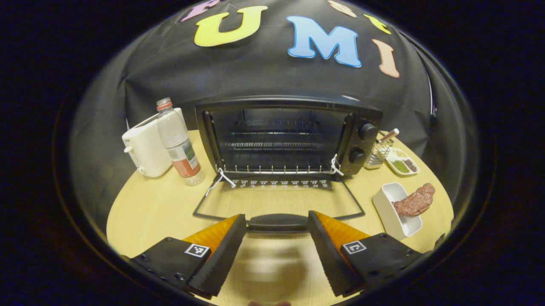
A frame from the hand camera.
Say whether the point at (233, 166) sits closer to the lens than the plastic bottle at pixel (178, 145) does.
no
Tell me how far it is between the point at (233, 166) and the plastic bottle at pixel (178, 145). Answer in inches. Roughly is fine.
5
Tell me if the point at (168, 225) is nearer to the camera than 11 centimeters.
no
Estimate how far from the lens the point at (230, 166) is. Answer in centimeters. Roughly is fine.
30
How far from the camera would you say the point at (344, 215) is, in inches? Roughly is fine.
8
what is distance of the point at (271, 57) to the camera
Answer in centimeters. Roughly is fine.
40
